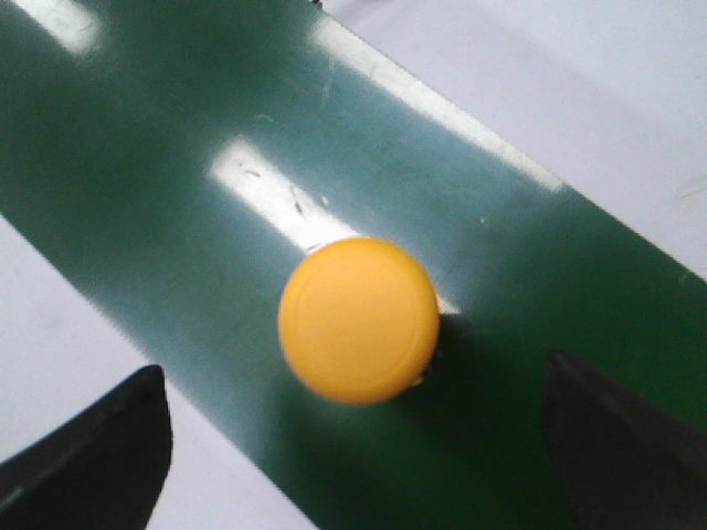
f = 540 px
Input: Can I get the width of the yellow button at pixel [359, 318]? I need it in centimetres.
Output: 3.8 centimetres
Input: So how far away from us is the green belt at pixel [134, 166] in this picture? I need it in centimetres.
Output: 22.2 centimetres
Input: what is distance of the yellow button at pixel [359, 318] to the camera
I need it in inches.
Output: 4.9 inches
